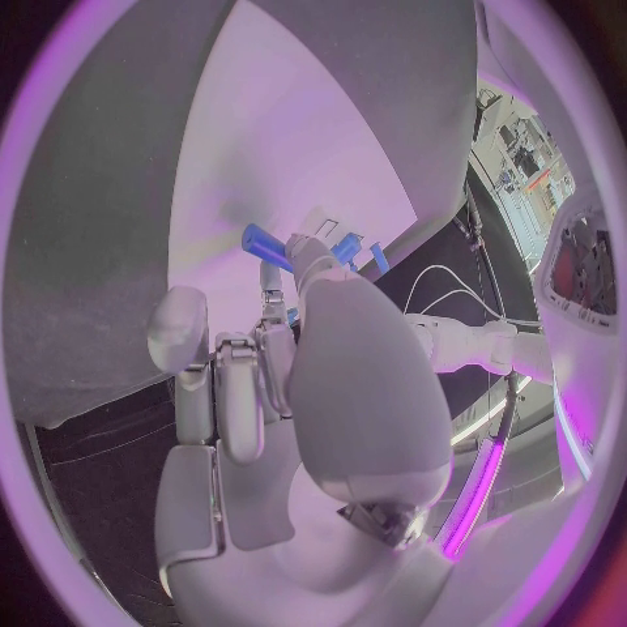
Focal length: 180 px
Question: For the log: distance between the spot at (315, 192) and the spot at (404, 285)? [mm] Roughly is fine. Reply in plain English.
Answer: A straight line from the spot at (315, 192) to the spot at (404, 285) would be 716 mm long.

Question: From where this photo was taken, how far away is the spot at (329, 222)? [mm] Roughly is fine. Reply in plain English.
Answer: From where the picture was taken, the spot at (329, 222) is about 152 mm away.

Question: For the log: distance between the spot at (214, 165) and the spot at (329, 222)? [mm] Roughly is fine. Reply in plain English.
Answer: The Euclidean distance from the spot at (214, 165) to the spot at (329, 222) measures 106 mm.

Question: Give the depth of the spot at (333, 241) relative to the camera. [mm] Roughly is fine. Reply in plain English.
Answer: The spot at (333, 241) is at a depth of 180 mm.

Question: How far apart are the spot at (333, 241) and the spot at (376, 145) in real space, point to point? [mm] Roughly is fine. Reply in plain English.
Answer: Taking depth into account, the spot at (333, 241) and the spot at (376, 145) are 88 mm apart.

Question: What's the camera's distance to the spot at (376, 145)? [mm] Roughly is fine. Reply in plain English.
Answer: The spot at (376, 145) sits 110 mm from the camera.

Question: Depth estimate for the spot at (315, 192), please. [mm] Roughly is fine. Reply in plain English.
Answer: The estimated depth of the spot at (315, 192) from the camera is 127 mm.

